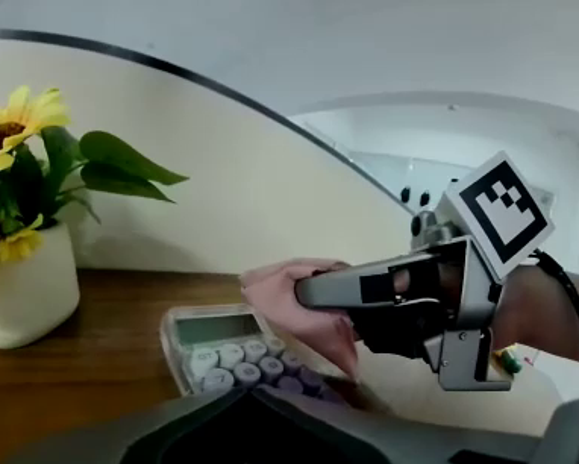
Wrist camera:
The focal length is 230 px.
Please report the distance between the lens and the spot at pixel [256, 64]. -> 316.8 cm.
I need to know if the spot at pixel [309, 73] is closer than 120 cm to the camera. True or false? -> False.
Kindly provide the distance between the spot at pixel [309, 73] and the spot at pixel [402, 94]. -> 121.0 cm.
